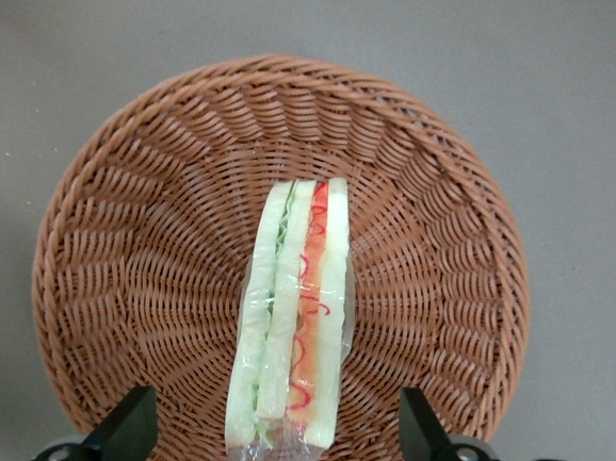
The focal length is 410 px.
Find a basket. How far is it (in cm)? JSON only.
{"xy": [149, 224], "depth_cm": 28.0}
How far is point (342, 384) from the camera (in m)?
0.286
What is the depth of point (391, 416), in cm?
28.8
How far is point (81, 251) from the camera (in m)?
0.259
